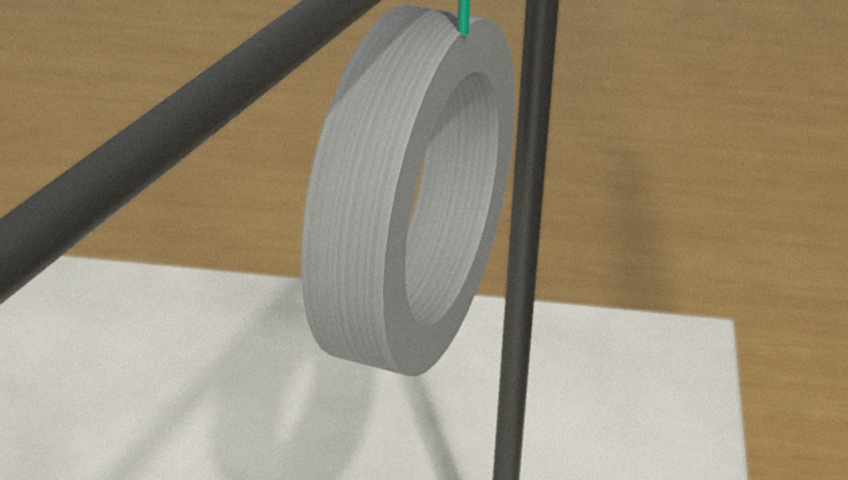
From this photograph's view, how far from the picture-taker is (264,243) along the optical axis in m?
2.510

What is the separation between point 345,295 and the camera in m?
0.397

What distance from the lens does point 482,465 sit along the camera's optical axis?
0.682m

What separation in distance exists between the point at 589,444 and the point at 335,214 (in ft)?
1.118

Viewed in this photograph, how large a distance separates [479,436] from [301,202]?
1957 millimetres

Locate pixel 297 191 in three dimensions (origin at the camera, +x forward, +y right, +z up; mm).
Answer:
(2669, -228, 87)

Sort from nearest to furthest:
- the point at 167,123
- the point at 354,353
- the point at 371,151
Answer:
the point at 167,123, the point at 371,151, the point at 354,353

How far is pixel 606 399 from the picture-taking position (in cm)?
72.8

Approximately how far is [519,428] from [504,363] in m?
0.030

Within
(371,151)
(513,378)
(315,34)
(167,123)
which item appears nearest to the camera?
(167,123)

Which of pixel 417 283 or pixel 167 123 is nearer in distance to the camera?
pixel 167 123

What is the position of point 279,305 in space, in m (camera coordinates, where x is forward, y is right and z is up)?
(0.791, -0.077, -0.035)

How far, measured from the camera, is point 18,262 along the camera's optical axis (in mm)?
226

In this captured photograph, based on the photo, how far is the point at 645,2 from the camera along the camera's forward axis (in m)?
3.513

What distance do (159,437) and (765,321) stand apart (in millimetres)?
1789

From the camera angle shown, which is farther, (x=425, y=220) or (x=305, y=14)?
(x=425, y=220)

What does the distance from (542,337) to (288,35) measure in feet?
1.609

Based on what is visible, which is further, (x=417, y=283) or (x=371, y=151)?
(x=417, y=283)

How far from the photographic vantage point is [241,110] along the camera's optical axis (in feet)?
0.931

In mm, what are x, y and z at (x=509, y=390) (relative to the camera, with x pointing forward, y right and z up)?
(542, 31, -55)

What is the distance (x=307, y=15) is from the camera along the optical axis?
0.307 m

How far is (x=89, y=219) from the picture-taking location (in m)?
0.242

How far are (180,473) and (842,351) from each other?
1.786 metres
